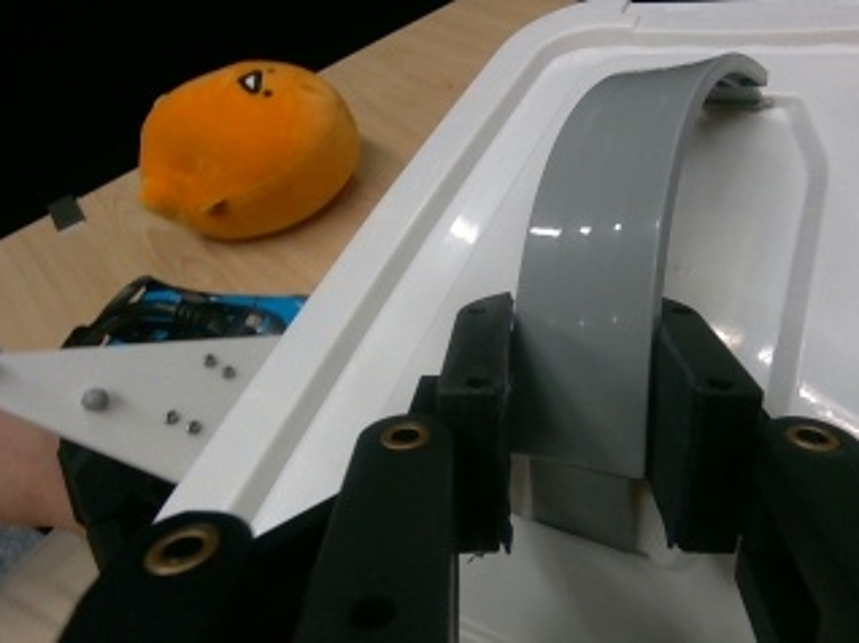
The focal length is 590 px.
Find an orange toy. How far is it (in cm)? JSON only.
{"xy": [252, 139], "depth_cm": 36.6}
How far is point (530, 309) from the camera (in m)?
0.095
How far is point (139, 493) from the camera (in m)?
0.204
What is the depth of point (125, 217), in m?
0.465
